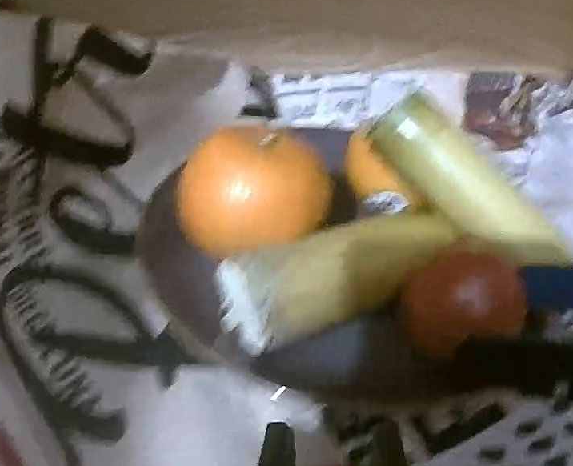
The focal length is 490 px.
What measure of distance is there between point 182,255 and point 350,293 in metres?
0.077

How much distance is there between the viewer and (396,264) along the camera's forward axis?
0.187m

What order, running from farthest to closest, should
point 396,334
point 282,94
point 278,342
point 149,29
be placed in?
point 282,94, point 149,29, point 396,334, point 278,342

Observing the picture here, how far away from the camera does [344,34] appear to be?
1.094 feet

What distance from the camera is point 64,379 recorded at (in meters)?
0.172

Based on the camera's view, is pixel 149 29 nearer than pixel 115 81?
No

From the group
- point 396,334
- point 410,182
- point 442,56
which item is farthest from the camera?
point 442,56

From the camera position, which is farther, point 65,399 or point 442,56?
point 442,56

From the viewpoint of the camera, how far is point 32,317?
191 mm

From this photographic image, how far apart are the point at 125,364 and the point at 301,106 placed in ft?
0.742

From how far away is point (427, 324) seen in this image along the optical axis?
0.551ft

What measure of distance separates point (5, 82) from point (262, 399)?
16.3 centimetres

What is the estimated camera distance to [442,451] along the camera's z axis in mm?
164

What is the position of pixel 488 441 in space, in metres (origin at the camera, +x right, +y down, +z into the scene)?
(0.078, 0.079, 0.166)

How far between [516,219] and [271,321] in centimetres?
11.0

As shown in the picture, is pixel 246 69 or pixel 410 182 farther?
pixel 246 69

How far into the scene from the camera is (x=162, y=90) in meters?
0.250

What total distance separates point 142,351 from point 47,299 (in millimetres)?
56

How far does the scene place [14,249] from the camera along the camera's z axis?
0.694 ft

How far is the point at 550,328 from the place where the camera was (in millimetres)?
211

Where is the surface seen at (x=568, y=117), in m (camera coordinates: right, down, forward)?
(0.278, -0.127, 0.429)

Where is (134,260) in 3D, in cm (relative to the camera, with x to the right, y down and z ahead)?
(-7.3, 1.2, 22.9)

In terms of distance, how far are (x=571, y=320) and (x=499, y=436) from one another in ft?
0.286
